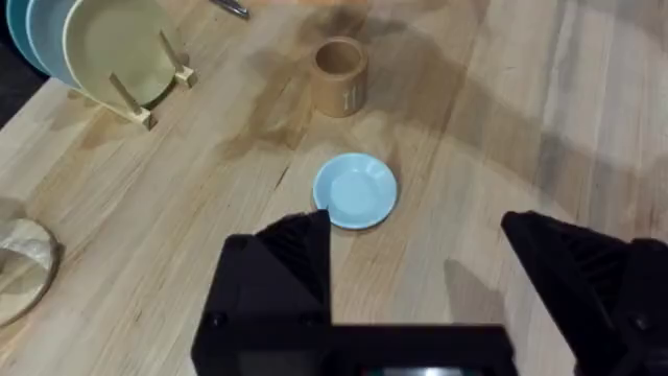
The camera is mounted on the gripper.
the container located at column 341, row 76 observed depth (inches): 14
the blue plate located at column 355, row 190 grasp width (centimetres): 8
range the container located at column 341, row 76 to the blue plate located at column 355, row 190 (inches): 4
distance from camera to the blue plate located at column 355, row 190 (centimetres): 36
